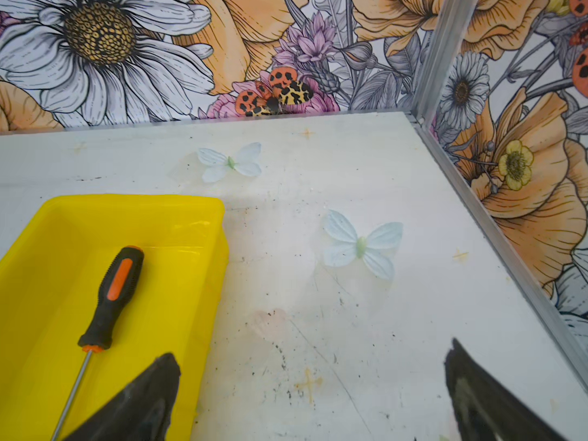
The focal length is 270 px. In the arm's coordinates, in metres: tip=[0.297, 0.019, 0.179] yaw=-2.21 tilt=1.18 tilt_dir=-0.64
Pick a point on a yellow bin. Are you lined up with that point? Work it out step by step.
Yellow bin: pixel (8, 355)
Going straight down, the gripper lands at: (306, 421)
Gap right in the picture ≈ -0.250 m
Gap up in the picture ≈ 0.040 m
Picture right, in the arm's axes = (cos(yaw), sin(yaw)) = (cos(-2.21), sin(-2.21)) = (-0.597, -0.803)
Picture up, in the arm's axes = (-sin(yaw), cos(yaw)) = (0.803, -0.597)
Move = gap right × picture right + gap up × picture up = -0.250 × (-0.597, -0.803) + 0.040 × (0.803, -0.597) = (0.181, 0.177) m
New position = tip + move = (0.297, 0.019) + (0.181, 0.177) = (0.478, 0.196) m
Distance to move = √(0.181² + 0.177²) = 0.253 m
Lined up (within 0.02 m)? 0.253 ≥ 0.02, so no
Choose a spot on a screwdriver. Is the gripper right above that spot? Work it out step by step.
Screwdriver: pixel (119, 283)
Going straight down, the gripper lands at: (306, 421)
Gap right in the picture ≈ -0.190 m
Gap up in the picture ≈ 0.104 m
Picture right, in the arm's axes = (cos(yaw), sin(yaw)) = (cos(-2.21), sin(-2.21)) = (-0.597, -0.803)
Picture up, in the arm's axes = (-sin(yaw), cos(yaw)) = (0.803, -0.597)
Move = gap right × picture right + gap up × picture up = -0.190 × (-0.597, -0.803) + 0.104 × (0.803, -0.597) = (0.197, 0.090) m
New position = tip + move = (0.297, 0.019) + (0.197, 0.090) = (0.494, 0.109) m
Distance to move = √(0.197² + 0.090²) = 0.217 m
Lined up (within 0.02 m)? 0.217 ≥ 0.02, so no
